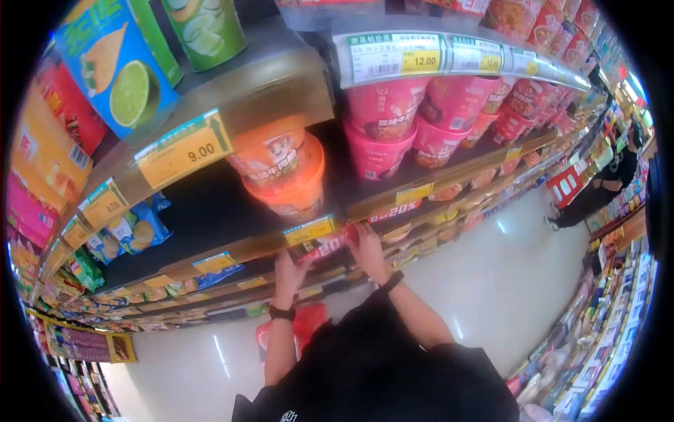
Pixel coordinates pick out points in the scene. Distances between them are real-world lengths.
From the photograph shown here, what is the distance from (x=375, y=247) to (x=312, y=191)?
26.0 cm

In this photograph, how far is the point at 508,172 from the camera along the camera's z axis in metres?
0.65

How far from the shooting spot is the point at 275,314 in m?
0.45

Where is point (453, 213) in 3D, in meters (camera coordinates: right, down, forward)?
(0.478, 0.029, 0.779)

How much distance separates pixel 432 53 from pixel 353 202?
328 mm

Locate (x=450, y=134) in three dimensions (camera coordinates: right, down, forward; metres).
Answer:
(0.180, -0.113, 0.288)

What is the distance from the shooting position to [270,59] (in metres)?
0.16

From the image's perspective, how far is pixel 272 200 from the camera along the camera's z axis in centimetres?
26.4

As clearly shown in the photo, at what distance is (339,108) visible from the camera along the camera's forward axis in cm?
27.7

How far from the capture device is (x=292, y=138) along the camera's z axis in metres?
0.20

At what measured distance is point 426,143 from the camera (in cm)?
33.4

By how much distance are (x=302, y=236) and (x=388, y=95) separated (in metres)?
0.26

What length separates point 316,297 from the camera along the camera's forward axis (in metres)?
1.30

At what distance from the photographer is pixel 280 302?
1.452ft

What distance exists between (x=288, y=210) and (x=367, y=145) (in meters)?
0.15

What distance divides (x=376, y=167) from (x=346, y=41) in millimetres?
239

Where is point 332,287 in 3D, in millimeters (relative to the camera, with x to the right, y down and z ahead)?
(-14, 494, 1260)
